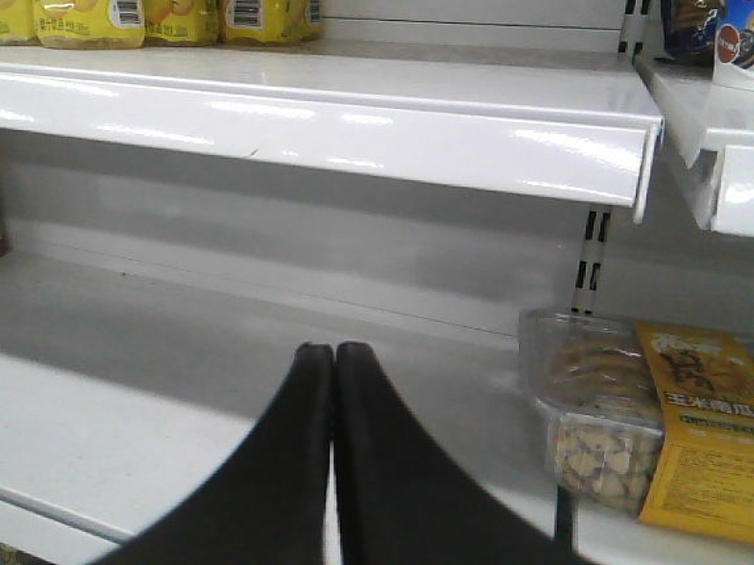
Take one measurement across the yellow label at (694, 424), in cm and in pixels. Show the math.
Real size ≈ 15.3 cm
Opposite edges: (694, 329), (694, 531)
Apparent size = 531 - 329 = 202 px
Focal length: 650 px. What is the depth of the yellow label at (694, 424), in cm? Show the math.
Depth = focal length · real size / apparent size = 650 · 15.3 / 202 = 49.2 cm
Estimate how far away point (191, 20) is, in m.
0.476
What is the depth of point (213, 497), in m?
0.070
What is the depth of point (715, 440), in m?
0.393
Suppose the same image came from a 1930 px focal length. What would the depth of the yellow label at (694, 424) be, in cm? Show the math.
Depth = focal length · real size / apparent size = 1930 · 15.3 / 202 = 146.2 cm
